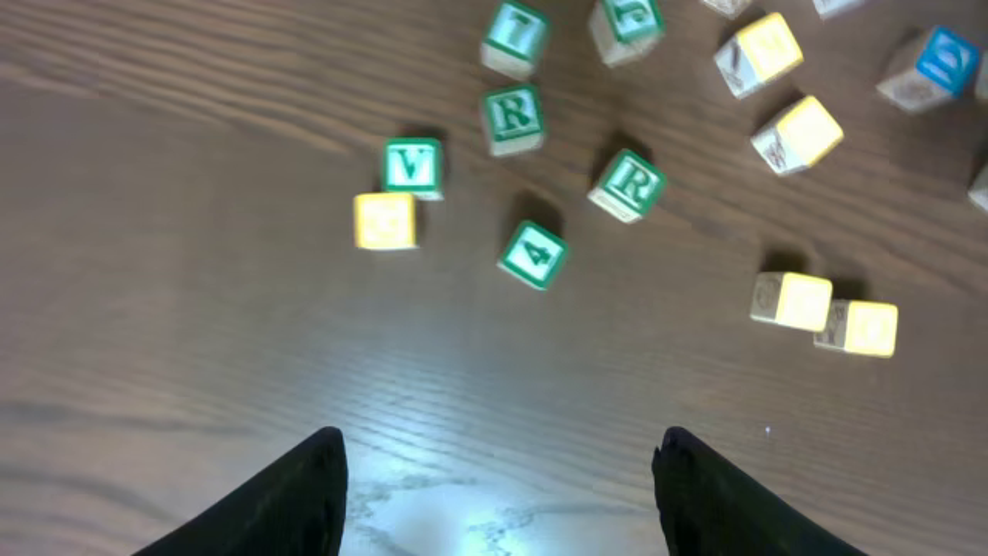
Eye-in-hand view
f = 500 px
- Find the true width of the plain yellow block at pixel [386, 209]. Roughly is fine.
- 3 cm
- Compute the depth of the plain yellow block at pixel [386, 209] in camera coordinates. Roughly is fine.
- 28 cm
